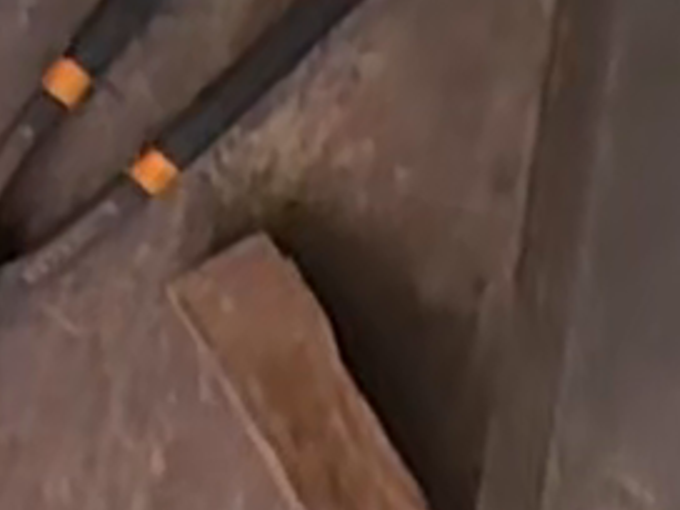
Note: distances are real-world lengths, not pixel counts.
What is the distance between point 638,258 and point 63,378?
0.204m

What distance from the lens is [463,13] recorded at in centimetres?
64.9

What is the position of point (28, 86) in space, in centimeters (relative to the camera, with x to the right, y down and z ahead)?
(-10.0, -5.4, 62.4)

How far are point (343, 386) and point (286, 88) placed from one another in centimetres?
10.0

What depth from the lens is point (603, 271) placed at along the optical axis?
0.519 metres

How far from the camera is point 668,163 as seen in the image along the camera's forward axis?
52.0 cm

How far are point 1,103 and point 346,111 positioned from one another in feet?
0.370

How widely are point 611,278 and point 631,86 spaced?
1.98 inches

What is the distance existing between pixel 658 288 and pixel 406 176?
147mm

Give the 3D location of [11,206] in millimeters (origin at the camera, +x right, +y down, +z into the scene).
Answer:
(-105, -16, 617)

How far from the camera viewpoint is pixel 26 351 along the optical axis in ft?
2.051

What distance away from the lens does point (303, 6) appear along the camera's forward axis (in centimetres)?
64.1

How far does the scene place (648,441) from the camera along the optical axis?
1.725ft

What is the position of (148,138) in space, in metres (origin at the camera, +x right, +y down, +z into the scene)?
(-0.062, -0.038, 0.631)

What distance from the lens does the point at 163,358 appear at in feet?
2.095

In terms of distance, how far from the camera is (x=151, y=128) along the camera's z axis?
24.85 inches

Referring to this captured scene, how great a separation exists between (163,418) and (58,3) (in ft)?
0.457

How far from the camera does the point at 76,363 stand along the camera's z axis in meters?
0.631
